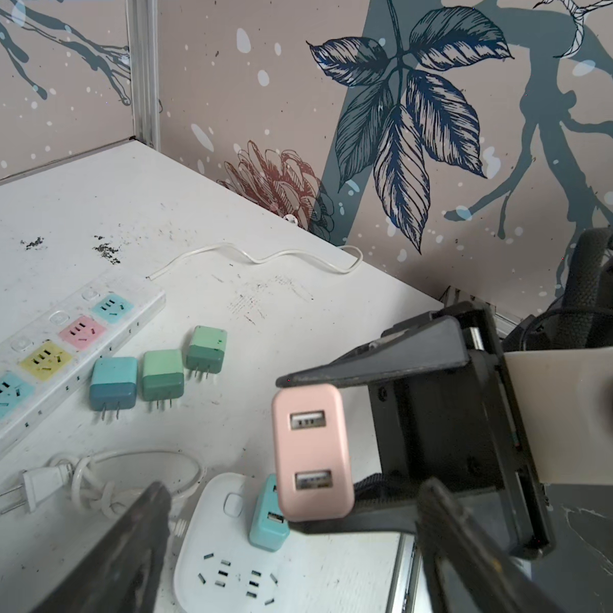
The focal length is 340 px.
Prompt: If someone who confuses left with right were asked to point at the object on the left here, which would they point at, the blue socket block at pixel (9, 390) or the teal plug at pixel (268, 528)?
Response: the teal plug

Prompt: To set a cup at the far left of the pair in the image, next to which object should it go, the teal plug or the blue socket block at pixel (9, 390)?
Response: the blue socket block

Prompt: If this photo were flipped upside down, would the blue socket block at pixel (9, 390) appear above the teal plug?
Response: no

